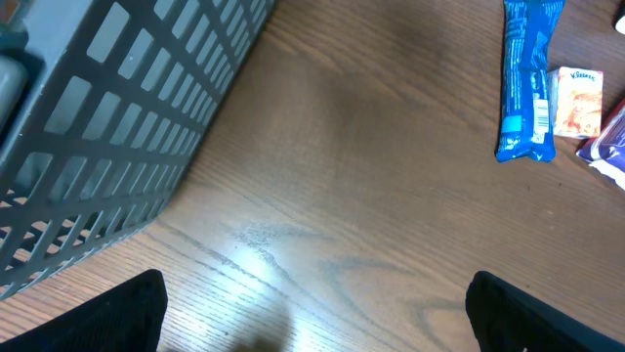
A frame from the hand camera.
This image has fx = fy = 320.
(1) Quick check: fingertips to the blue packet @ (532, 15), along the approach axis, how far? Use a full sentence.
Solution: Projected onto the approach axis, the distance from the fingertips to the blue packet @ (532, 15) comes to 33.2 cm.
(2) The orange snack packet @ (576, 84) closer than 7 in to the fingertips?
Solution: No.
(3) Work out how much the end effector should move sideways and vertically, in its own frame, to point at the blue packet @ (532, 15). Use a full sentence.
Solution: The sideways and vertical offset from the gripper's axis to the blue packet @ (532, 15) is 24.9 cm right and 8.0 cm up.
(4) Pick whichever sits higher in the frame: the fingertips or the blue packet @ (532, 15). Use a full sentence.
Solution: In the frame, the blue packet @ (532, 15) appears higher than the fingertips.
